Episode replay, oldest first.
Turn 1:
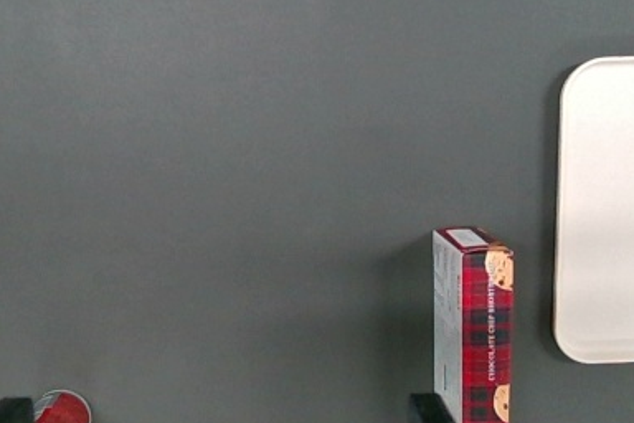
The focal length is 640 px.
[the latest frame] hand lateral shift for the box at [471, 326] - 0.169m to the right.
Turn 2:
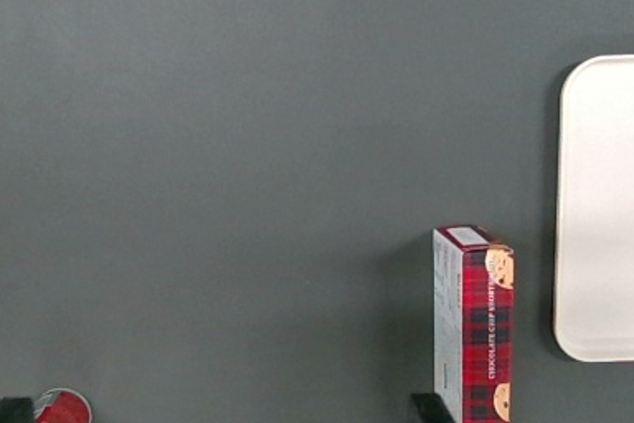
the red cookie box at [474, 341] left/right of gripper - Right.
